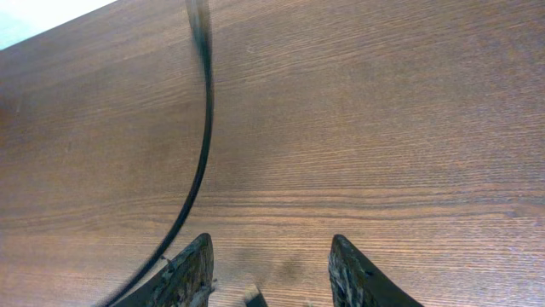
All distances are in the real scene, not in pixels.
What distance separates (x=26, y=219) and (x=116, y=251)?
218 mm

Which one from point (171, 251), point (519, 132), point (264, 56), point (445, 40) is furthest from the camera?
point (264, 56)

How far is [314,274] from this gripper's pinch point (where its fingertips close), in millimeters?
192

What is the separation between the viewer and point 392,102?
0.280 m

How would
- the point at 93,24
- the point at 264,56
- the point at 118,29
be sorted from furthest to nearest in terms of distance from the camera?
1. the point at 93,24
2. the point at 118,29
3. the point at 264,56

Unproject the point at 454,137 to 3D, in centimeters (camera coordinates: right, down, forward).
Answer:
(16.7, -1.3, 25.0)

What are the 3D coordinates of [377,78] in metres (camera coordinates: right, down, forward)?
(0.114, -0.077, 0.292)

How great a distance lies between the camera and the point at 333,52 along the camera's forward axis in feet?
1.051

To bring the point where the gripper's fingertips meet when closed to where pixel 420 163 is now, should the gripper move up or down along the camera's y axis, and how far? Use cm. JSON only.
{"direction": "up", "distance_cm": 2.5}

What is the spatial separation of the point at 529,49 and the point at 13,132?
0.797 metres

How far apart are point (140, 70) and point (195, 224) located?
0.273 meters

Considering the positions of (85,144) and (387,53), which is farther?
(85,144)

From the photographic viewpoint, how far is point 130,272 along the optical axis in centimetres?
34.5

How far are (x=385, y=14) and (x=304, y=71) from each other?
0.354 ft

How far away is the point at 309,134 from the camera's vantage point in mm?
304

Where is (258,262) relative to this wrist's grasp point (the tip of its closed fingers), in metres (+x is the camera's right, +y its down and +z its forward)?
(-0.012, 0.079, 0.193)

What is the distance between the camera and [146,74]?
0.435 m

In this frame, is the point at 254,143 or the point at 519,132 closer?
the point at 519,132

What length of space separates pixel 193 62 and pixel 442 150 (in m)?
0.334

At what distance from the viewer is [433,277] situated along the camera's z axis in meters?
0.228

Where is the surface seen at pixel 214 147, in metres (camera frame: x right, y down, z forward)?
(-0.071, -0.006, 0.348)

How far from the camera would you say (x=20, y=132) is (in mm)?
529

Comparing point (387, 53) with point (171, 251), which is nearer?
point (387, 53)

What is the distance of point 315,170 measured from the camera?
0.953ft

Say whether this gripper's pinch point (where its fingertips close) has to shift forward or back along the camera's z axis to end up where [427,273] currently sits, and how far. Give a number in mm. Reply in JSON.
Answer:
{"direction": "forward", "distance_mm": 136}

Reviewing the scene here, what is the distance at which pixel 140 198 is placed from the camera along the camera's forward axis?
37.2cm

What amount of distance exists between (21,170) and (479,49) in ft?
2.299
